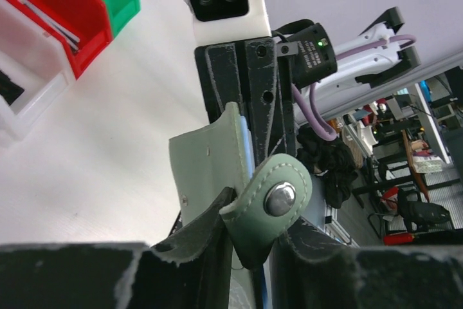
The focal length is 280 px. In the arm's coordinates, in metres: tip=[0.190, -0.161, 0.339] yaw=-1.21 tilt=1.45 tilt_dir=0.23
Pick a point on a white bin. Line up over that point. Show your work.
White bin: pixel (22, 49)
Where the gripper would land: (58, 259)
Offset right in the picture ≈ -0.125 m
Offset up in the picture ≈ 0.249 m
Picture right, in the arm's axes = (cos(yaw), sin(yaw)) = (cos(-1.21), sin(-1.21)) = (0.353, -0.936)
Picture up, in the arm's axes = (-sin(yaw), cos(yaw)) = (0.936, 0.353)
Move = offset right × picture right + offset up × picture up = -0.125 × (0.353, -0.936) + 0.249 × (0.936, 0.353) = (0.189, 0.205) m
Goal = tip + move = (0.190, -0.161) + (0.189, 0.205) = (0.379, 0.044) m
Distance to move = √(0.189² + 0.205²) = 0.279 m
Lined up before the move (within 0.02 m)? 0.279 ≥ 0.02, so no
